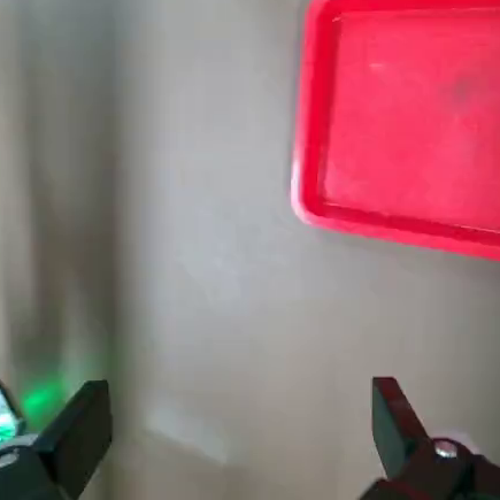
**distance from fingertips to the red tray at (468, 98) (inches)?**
Approx. 16.1 in.

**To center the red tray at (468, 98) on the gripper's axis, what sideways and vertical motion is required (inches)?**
Right by 8.3 in; up by 5.9 in.

